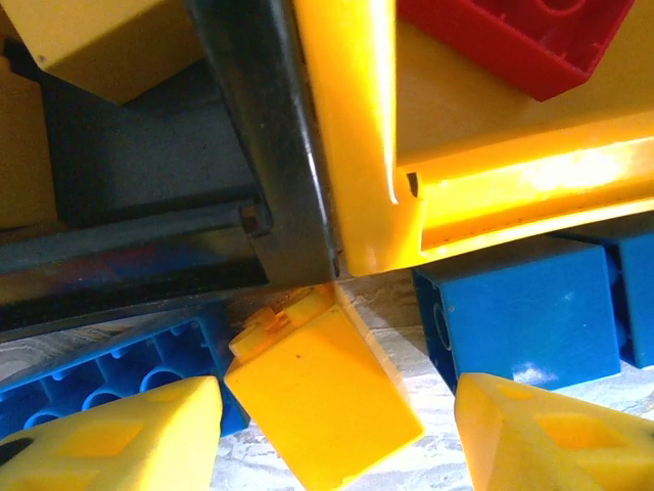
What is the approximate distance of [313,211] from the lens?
0.064m

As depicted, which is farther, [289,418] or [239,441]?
[239,441]

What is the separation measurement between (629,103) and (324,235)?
0.101m

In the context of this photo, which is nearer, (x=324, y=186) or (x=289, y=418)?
(x=324, y=186)

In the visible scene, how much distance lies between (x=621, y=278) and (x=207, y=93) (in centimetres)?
11.5

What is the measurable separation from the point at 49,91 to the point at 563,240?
142mm

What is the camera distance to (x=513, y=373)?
0.303 feet

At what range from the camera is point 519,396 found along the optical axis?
0.076 meters

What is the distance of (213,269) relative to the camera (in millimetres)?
79

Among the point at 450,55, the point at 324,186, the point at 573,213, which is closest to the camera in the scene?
the point at 324,186

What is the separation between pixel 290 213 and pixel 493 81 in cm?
7.9

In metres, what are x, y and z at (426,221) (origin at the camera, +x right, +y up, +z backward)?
(0.019, 0.005, -0.079)

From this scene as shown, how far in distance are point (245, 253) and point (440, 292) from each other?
46 millimetres

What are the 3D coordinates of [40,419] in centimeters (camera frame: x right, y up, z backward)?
(-7.5, -4.4, -10.1)

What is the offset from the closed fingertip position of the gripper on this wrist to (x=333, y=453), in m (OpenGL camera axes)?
(-0.001, -0.014, -0.001)

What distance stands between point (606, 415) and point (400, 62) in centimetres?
9.3

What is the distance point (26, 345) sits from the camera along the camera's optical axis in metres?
0.121

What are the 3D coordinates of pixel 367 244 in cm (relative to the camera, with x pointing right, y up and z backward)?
(0.6, 0.0, -7.4)

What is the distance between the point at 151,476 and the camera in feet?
0.200

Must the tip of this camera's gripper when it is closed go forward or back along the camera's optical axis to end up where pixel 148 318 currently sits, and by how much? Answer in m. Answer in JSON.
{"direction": "forward", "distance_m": 0.023}

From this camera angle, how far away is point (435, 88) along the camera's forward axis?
0.109 metres

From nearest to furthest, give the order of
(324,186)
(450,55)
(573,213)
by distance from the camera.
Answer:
(324,186)
(573,213)
(450,55)

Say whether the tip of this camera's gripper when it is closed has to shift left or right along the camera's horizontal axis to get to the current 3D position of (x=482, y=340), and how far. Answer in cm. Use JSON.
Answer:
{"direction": "right", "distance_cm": 3.3}

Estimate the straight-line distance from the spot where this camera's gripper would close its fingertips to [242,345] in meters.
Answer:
0.025

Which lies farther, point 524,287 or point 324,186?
point 524,287

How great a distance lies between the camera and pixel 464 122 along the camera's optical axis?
0.363ft

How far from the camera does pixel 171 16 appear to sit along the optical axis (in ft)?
0.274
